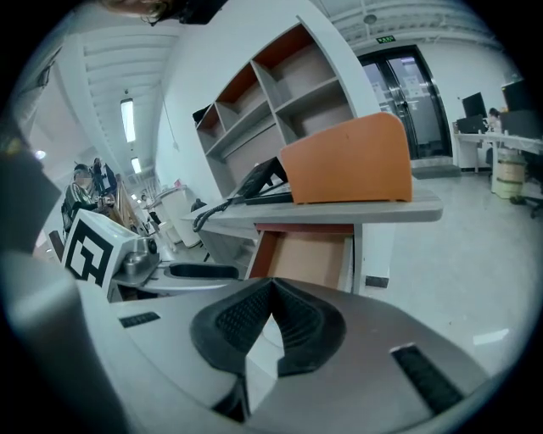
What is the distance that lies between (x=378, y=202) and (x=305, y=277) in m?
0.204

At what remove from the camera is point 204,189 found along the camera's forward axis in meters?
1.355

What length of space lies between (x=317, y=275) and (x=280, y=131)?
491 millimetres

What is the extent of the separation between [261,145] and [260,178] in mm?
389

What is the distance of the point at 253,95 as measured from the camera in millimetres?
535

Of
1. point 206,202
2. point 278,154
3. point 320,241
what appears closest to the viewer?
point 320,241

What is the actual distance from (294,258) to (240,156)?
0.751 m

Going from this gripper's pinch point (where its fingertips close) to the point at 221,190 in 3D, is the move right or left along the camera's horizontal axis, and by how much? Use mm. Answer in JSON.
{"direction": "left", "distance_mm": 378}

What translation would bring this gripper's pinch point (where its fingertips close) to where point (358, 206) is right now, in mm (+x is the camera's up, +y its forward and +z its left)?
(60, 14, -97)

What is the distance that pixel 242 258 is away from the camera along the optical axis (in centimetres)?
98.0

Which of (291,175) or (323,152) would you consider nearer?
(323,152)

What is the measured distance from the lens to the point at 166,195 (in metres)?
1.283

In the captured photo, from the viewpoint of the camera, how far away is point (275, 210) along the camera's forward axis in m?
0.205

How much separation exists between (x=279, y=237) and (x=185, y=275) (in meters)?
0.233

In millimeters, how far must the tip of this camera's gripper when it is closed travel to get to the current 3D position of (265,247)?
198

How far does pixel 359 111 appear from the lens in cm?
34.3

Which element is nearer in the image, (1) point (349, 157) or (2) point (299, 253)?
(1) point (349, 157)

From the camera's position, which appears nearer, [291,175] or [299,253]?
[291,175]

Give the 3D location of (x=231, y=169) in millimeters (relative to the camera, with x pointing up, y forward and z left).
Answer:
(328, 905, 312)

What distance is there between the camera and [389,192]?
100 millimetres

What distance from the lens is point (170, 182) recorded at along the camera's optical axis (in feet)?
7.923

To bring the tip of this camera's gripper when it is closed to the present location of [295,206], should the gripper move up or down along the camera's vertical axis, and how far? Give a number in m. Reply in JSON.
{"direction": "up", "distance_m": 0.063}

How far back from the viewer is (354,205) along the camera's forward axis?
0.409 ft

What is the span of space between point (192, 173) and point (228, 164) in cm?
83.0

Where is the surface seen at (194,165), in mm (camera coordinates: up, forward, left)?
(529, 1256, 875)

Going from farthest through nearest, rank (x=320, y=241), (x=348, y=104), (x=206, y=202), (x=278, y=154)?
(x=206, y=202)
(x=278, y=154)
(x=348, y=104)
(x=320, y=241)

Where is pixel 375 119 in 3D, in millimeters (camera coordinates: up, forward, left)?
(86, 82, -93)
